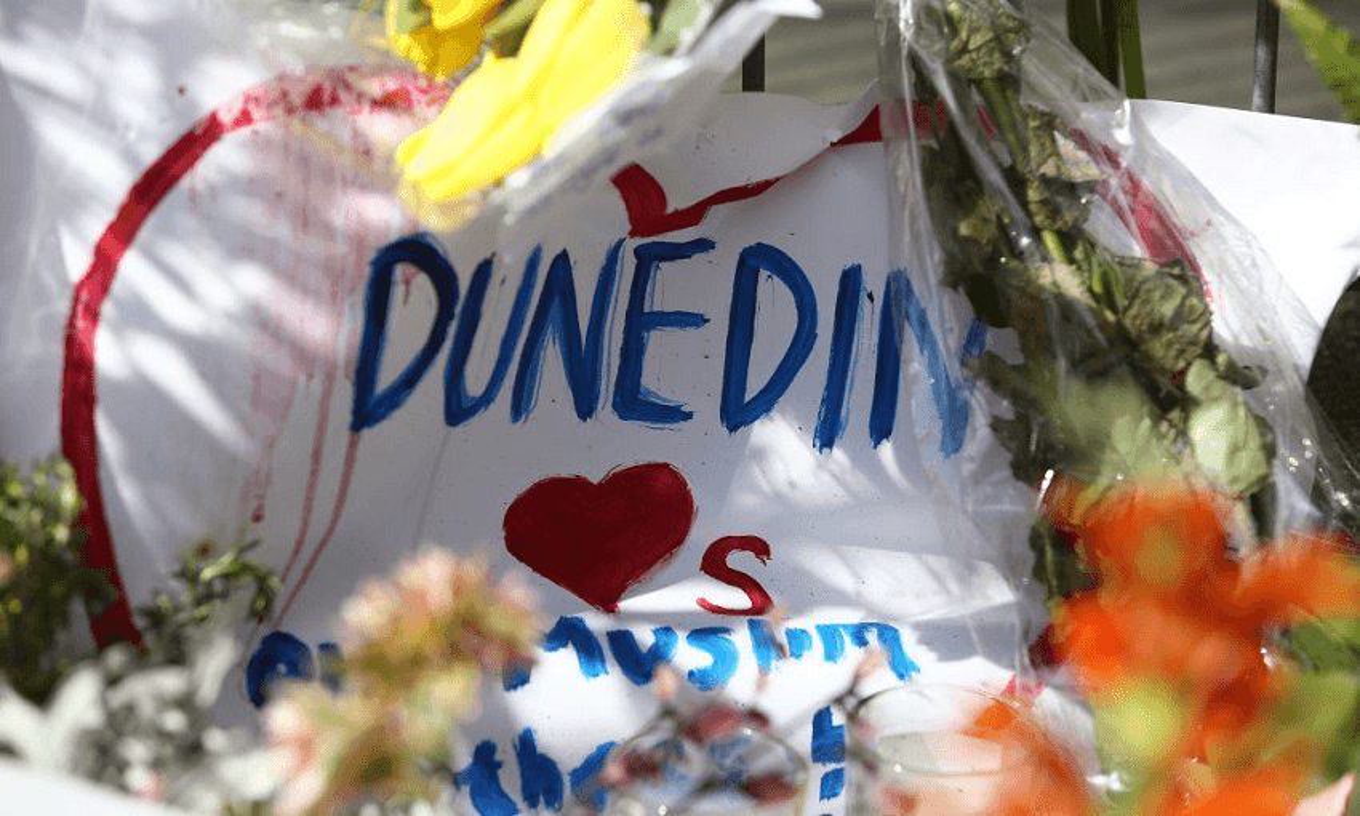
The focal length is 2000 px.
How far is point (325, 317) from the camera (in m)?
0.757
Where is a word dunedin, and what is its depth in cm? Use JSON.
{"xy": [639, 332], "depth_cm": 85.9}
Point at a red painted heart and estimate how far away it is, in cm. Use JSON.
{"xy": [602, 530], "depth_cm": 84.0}
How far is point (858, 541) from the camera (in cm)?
86.4
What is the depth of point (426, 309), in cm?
78.7
